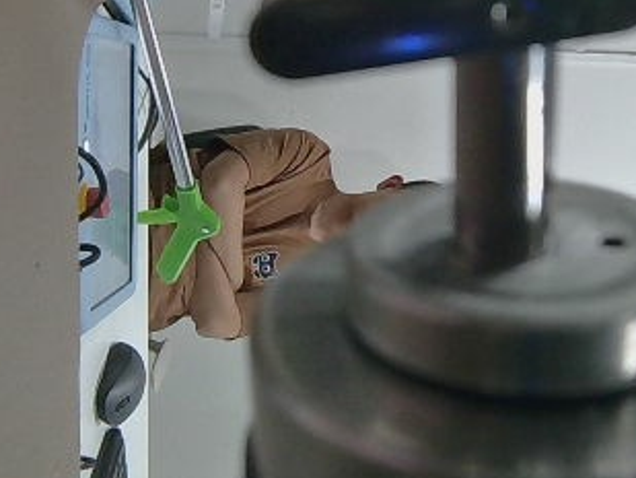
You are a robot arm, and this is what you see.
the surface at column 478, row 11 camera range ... 13.7 centimeters.
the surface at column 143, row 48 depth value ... 104.3 centimeters.
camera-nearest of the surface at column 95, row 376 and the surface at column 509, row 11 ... The surface at column 509, row 11.
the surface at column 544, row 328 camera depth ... 13.7 centimeters.
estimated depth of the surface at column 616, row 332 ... 13.8 centimeters.
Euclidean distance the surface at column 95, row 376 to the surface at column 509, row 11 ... 100.7 centimeters.
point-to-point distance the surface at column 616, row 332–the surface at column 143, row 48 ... 96.0 centimeters.
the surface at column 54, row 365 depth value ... 58.3 centimeters.
